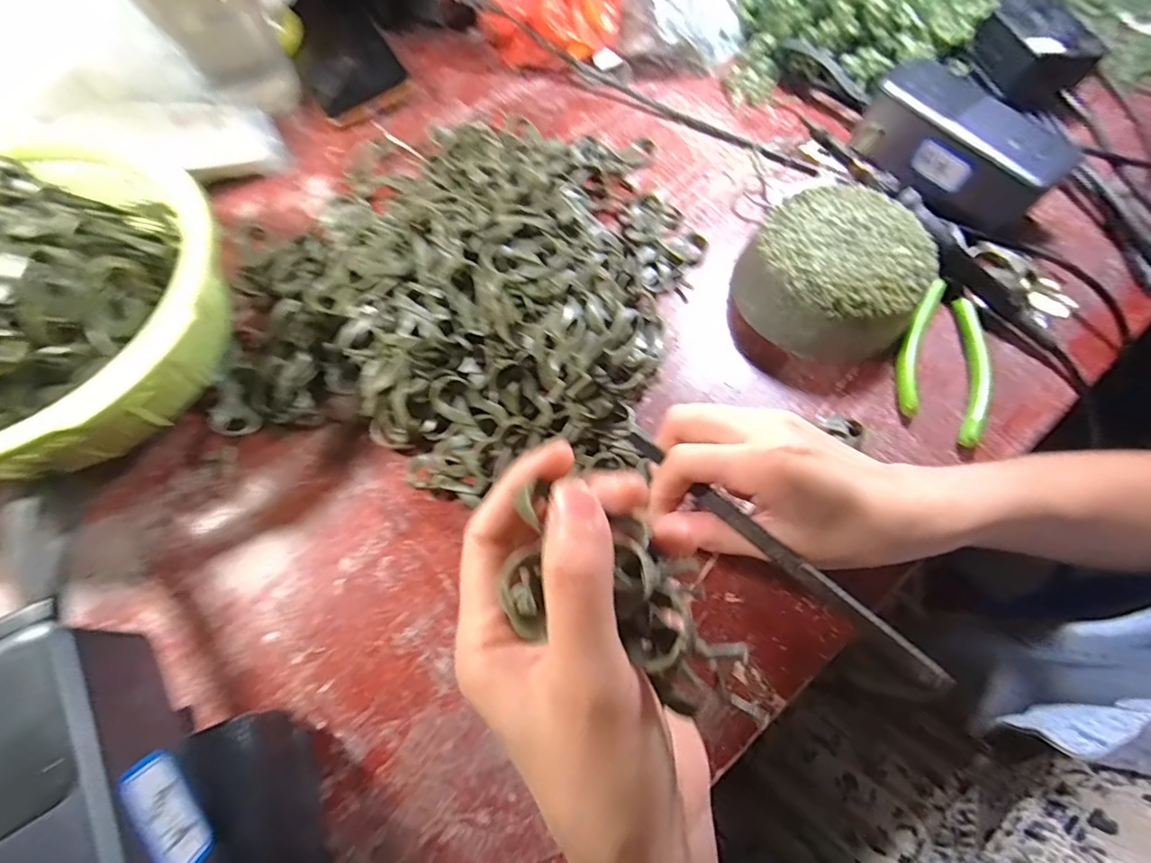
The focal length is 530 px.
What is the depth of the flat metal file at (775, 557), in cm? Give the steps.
Edge pixels: (631, 435), (947, 689)
Real size ≈ 17.6 cm
Size in the image = √((947 − 631)² + (689 − 435)²) = 405 px
Distance = focal length × real size / size in the image = 530 × 17.6 / 405 = 23.0 cm
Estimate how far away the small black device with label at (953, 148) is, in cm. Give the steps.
Edge pixels: (878, 84), (1054, 187)
Real size ≈ 14.3 cm
Size in the image = √((1054 − 878)² + (187 − 84)²) = 204 px
Distance = focal length × real size / size in the image = 530 × 14.3 / 204 = 37.2 cm
